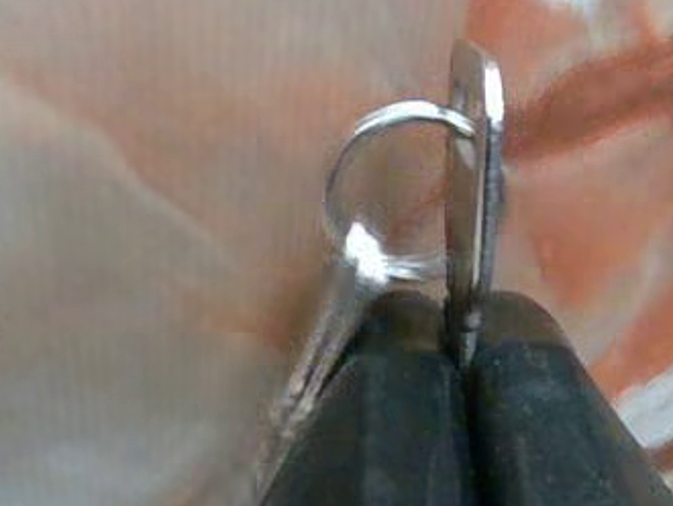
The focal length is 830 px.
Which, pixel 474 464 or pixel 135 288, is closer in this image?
pixel 474 464

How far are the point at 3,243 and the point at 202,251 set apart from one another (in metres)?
0.021

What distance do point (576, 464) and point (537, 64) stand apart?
0.056 metres

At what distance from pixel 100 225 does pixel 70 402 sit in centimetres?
2.3

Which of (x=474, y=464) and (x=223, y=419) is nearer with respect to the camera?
(x=474, y=464)

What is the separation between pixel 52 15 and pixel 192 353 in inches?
1.64

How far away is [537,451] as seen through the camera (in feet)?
0.204

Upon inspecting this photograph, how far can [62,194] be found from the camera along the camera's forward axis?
85mm

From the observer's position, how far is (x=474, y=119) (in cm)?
9.4

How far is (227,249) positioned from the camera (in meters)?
0.094

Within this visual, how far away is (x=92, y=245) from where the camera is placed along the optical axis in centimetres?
8.8

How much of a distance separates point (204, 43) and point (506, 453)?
0.050 meters

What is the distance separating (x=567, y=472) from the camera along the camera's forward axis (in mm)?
60

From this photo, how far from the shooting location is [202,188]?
0.090m

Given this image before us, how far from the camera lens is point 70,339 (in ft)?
0.304

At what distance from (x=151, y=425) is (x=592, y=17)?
0.247ft

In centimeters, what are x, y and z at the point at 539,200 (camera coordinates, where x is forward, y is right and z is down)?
(11.0, 2.8, -0.7)

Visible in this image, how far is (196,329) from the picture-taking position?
98mm

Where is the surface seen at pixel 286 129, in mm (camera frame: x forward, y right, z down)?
(91, -5, -13)

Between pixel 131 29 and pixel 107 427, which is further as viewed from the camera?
pixel 107 427

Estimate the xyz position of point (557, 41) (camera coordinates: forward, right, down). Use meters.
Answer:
(0.101, 0.027, -0.026)
